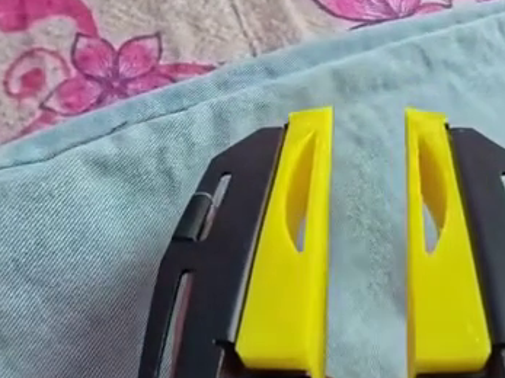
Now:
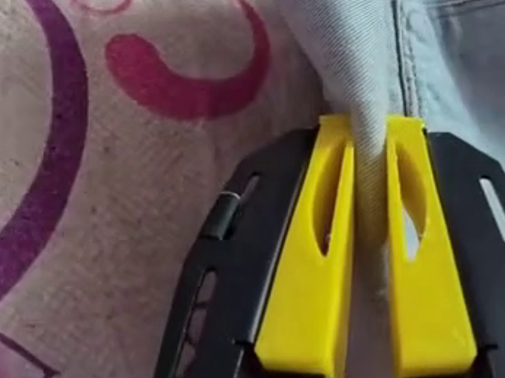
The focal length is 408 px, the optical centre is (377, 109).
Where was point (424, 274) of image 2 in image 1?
moved
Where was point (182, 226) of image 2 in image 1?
out of view
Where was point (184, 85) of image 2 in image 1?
hidden
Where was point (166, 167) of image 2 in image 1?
hidden
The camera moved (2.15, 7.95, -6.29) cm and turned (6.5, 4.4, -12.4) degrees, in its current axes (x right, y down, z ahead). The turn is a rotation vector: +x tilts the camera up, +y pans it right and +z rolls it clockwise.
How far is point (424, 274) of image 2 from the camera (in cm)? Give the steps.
Match in image 1: it moved, so can't triangulate
Estimated depth ≈ 7.5 cm
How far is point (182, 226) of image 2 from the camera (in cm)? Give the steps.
Match in image 1: out of view, so can't triangulate
Estimated depth ≈ 18.0 cm
